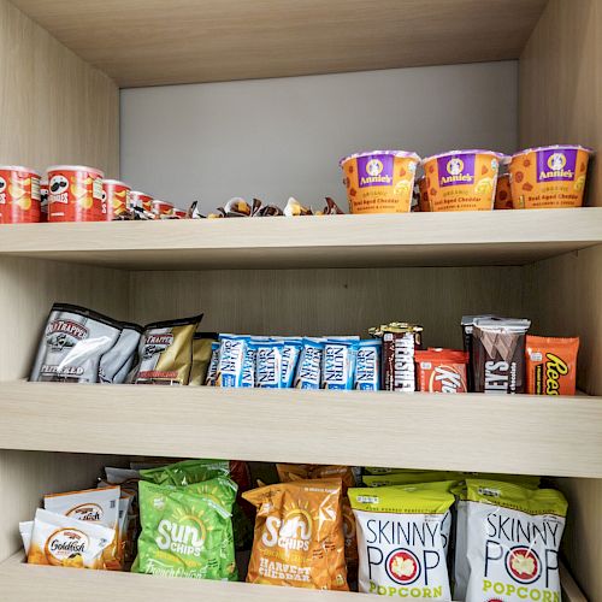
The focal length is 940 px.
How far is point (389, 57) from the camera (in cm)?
141.7
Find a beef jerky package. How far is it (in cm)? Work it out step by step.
Position in the image: (74, 344)
Edges: (34, 381), (102, 316)
Size in the image = √((102 − 34)² + (381 − 316)²) = 94 px
Actual size ≈ 12.8 cm
Depth = focal length × actual size / size in the image = 940 × 12.8 / 94 = 128.0 cm
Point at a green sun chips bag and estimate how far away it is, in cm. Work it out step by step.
Position in the image: (187, 530)
Edges: (140, 511), (232, 549)
Size in the image = √((232 − 140)² + (549 − 511)²) = 100 px
Actual size ≈ 13.2 cm
Depth = focal length × actual size / size in the image = 940 × 13.2 / 100 = 124.1 cm
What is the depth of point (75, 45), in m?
1.388
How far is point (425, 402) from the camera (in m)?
1.121
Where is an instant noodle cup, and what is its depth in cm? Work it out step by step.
Position in the image: (549, 177)
Edges: (512, 188), (586, 165)
Size in the image = √((586 − 512)² + (188 − 165)²) = 77 px
Actual size ≈ 9.2 cm
Depth = focal length × actual size / size in the image = 940 × 9.2 / 77 = 112.3 cm
